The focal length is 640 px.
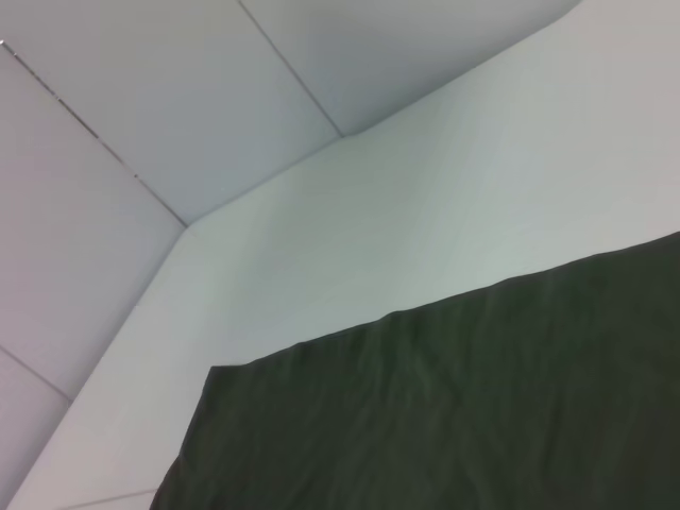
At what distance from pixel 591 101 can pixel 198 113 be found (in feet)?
2.12

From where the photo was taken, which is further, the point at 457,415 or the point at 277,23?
the point at 277,23

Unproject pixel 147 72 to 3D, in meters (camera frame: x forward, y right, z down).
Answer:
(1.025, -0.314, -0.294)

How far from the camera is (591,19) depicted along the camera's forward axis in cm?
75.9

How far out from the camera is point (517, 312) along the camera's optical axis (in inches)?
18.79

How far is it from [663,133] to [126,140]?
892mm

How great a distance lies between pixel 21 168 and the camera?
103.4 cm

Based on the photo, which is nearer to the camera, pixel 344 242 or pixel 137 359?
pixel 344 242

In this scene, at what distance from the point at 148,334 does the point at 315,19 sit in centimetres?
51.3

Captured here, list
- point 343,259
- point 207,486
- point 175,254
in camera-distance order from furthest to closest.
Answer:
1. point 175,254
2. point 343,259
3. point 207,486

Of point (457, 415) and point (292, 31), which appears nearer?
point (457, 415)

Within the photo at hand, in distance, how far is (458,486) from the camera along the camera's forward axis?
40.0 centimetres

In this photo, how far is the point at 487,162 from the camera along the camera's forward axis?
0.67 metres

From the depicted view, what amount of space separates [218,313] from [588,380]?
21.58 inches

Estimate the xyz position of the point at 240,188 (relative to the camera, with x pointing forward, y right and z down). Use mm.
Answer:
(1145, -188, -125)

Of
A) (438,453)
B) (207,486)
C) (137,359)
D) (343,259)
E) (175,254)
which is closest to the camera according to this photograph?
(438,453)

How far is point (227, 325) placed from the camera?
2.621 feet

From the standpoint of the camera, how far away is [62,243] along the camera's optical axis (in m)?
1.06

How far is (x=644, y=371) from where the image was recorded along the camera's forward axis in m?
0.38

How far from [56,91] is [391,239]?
720 millimetres

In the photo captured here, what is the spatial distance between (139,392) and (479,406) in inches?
20.99

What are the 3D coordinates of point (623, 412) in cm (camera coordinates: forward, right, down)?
(36.5, 15.5, 8.7)

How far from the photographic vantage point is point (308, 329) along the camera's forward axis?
0.66 metres
